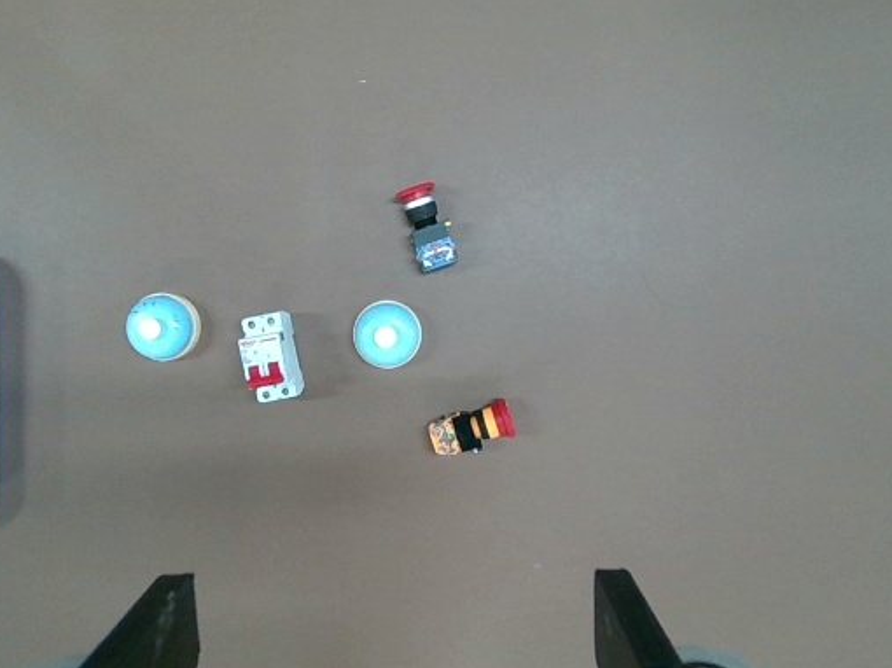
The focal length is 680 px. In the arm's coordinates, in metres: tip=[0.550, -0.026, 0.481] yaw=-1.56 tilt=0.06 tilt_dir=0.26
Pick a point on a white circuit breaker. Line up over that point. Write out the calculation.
White circuit breaker: at (270, 361)
Where the gripper would land: (430, 367)
Error right in the image ≈ -0.137 m
Error up in the image ≈ 0.014 m
Image right, in the arm's axes = (cos(yaw), sin(yaw)) = (cos(-1.56), sin(-1.56)) = (0.011, -1.000)
Image up, in the arm's axes = (-sin(yaw), cos(yaw)) = (1.000, 0.011)
Move = error right × image right + error up × image up = -0.137 × (0.011, -1.000) + 0.014 × (1.000, 0.011) = (0.012, 0.137) m
Target = tip + move = (0.550, -0.026) + (0.012, 0.137) = (0.562, 0.111) m
Length of the move = √(0.012² + 0.137²) = 0.138 m
Lined up already (within 0.02 m)? 0.138 ≥ 0.02, so no
